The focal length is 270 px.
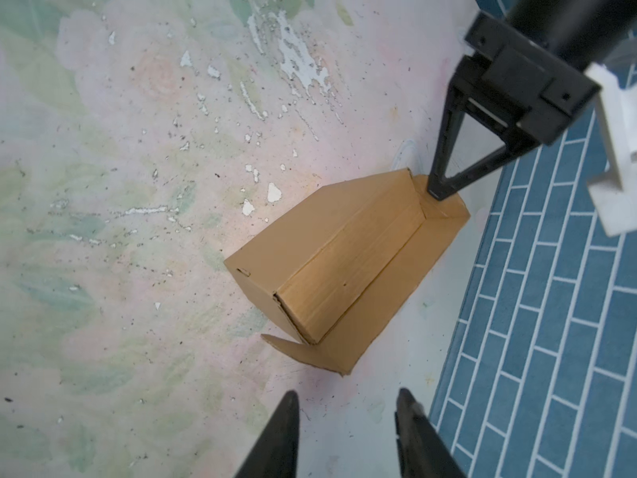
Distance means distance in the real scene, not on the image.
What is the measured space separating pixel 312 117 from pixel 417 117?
0.198m

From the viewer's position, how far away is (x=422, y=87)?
44.1 cm

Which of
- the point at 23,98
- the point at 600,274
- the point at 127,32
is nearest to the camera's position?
the point at 23,98

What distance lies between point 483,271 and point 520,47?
0.558m

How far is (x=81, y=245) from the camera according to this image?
25.4cm

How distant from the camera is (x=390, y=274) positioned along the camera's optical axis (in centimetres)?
20.1

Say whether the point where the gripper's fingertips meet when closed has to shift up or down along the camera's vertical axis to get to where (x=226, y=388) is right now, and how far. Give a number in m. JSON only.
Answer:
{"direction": "down", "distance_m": 0.111}

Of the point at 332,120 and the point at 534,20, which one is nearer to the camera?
the point at 534,20

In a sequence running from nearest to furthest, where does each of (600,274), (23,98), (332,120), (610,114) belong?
(610,114) → (23,98) → (332,120) → (600,274)

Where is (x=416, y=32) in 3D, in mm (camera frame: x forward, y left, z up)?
(425, -157, 306)

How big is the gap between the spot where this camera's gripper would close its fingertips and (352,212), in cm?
13.9

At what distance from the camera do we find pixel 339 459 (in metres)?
0.414

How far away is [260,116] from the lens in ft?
1.047

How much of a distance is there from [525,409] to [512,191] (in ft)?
1.388

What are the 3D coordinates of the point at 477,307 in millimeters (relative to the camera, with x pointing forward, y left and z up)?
(554, -351, -141)

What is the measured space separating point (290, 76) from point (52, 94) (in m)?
0.213

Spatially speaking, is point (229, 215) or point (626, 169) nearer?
point (626, 169)

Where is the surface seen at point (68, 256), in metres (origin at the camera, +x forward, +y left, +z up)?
(0.251, 0.211, -0.015)

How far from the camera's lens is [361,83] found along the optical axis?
1.254 ft

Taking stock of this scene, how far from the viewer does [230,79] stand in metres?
0.302

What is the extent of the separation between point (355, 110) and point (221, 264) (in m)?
0.261

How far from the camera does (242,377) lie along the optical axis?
331 mm

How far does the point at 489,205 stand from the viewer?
569 millimetres

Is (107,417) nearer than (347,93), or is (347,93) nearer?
(107,417)

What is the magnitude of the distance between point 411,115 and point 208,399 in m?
0.468

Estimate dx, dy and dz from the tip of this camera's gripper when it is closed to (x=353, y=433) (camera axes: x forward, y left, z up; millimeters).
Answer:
(334, -51, -244)

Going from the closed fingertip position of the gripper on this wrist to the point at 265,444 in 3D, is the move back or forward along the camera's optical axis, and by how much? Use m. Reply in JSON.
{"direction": "back", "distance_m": 0.022}
